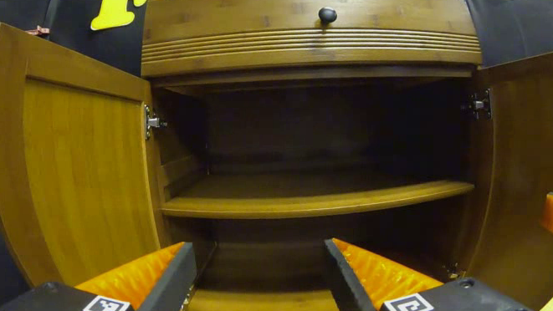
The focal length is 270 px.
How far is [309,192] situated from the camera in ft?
1.538

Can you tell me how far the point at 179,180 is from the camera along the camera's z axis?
469mm

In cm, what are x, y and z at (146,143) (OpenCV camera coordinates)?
(-17.7, -1.5, 33.5)

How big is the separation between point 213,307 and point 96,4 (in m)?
1.145

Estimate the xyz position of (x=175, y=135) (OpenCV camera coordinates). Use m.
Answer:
(-0.182, -0.039, 0.455)

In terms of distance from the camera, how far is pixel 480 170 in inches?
14.44

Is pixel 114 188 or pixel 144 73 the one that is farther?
pixel 144 73

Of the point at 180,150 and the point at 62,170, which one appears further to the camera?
the point at 180,150

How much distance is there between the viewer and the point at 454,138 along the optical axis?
44.1 centimetres

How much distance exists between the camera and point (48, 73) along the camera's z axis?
0.447ft

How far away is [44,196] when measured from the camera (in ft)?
0.459

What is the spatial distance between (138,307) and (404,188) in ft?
1.469

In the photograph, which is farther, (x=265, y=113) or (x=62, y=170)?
(x=265, y=113)

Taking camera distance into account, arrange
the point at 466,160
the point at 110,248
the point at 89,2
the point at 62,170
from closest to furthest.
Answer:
the point at 62,170 < the point at 110,248 < the point at 466,160 < the point at 89,2

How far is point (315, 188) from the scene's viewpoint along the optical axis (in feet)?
1.615

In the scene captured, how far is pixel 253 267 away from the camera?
25.83 inches

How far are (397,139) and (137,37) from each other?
0.893m

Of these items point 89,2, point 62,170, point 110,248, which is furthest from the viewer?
point 89,2

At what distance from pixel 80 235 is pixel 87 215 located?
2.4 centimetres

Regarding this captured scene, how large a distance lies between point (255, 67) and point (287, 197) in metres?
0.242

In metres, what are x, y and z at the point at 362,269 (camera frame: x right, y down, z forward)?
(0.044, 0.066, 0.120)

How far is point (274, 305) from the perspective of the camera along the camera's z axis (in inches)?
19.16

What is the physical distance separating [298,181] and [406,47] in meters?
0.357
